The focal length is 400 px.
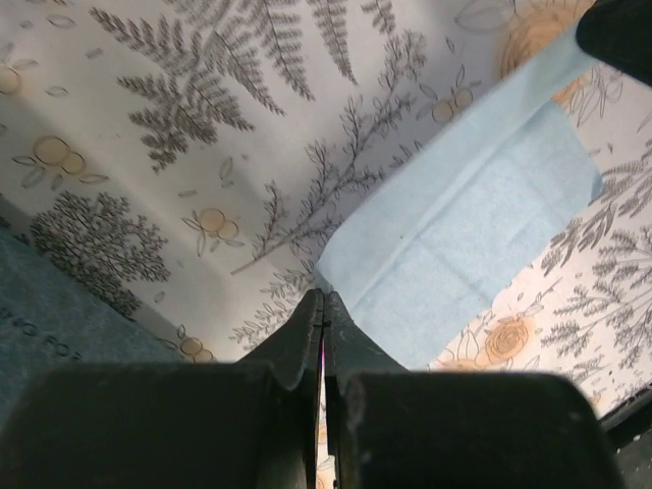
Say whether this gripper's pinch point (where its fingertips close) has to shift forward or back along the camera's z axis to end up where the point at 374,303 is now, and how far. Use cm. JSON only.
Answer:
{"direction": "forward", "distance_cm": 4.4}

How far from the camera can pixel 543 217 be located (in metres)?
0.20

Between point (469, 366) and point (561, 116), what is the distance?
13.7 centimetres

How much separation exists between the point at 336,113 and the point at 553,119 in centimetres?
10.0

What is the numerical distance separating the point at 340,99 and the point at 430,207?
0.188ft

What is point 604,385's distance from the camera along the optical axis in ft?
0.85

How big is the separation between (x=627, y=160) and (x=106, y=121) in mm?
234

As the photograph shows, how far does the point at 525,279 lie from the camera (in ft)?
0.69

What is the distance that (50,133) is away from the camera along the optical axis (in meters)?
0.14

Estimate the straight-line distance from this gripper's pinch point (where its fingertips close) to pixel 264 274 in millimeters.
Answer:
38

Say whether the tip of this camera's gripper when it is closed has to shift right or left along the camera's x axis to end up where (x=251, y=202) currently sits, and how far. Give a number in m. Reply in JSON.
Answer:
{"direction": "left", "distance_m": 0.029}

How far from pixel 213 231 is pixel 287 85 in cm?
6.5

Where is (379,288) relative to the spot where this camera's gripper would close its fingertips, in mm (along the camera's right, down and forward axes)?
(27, 0, 42)

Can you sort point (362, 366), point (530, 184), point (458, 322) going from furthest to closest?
point (458, 322), point (530, 184), point (362, 366)

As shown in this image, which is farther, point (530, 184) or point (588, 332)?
point (588, 332)

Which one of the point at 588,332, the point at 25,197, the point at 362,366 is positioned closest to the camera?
the point at 362,366

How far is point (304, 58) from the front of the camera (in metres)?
0.15

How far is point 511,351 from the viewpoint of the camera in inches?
8.94

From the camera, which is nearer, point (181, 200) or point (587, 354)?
point (181, 200)

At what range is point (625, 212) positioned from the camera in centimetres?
20.7

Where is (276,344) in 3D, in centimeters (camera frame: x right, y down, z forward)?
(-1.2, 2.2, 9.2)

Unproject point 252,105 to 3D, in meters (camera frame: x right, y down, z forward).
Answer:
(-0.028, -0.054, 0.149)

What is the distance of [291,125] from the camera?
15.5 centimetres

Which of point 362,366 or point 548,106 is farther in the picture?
point 548,106

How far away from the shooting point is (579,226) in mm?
204

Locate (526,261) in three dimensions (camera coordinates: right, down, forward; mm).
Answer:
(102, 7, 204)

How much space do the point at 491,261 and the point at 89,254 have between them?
0.18 meters
